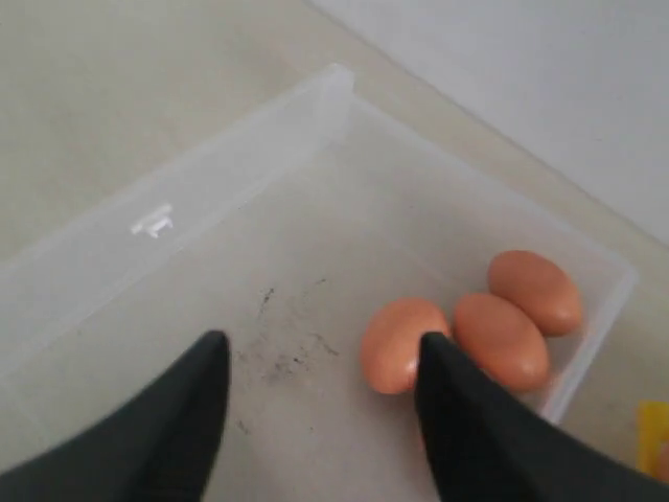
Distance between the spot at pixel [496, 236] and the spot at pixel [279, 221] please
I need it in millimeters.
about 162mm

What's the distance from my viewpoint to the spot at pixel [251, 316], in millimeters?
about 324mm

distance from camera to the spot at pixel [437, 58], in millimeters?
about 475mm

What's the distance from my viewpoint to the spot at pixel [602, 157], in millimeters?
about 395mm

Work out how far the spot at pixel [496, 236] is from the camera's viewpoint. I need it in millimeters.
about 386mm

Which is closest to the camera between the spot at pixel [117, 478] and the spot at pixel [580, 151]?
the spot at pixel [117, 478]

